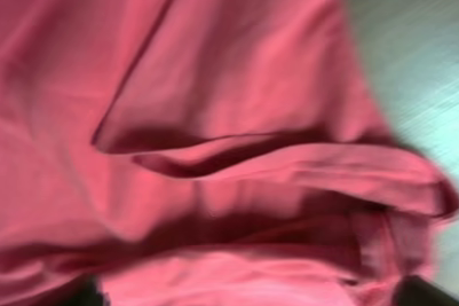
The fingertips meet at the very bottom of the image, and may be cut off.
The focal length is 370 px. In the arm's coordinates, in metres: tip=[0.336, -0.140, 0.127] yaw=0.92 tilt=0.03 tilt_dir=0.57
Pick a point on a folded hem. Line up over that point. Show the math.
Folded hem: at (275, 170)
Spot straight below the gripper: (242, 117)
Offset right in the image ≈ 0.021 m
Offset up in the image ≈ -0.036 m
Image right, in the arm's axes = (cos(yaw), sin(yaw)) = (cos(0.92), sin(0.92)) = (0.606, 0.796)
Image up, in the arm's axes = (-sin(yaw), cos(yaw)) = (-0.796, 0.606)
Move = offset right * image right + offset up * image up = 0.021 * (0.606, 0.796) + (-0.036) * (-0.796, 0.606) = (0.041, -0.005) m
New position = tip + move = (0.336, -0.140) + (0.041, -0.005) = (0.377, -0.145) m
Distance to move = sqrt(0.041^2 + (-0.005)^2) = 0.041 m
Lined up already (within 0.02 m)? 0.041 >= 0.02, so no
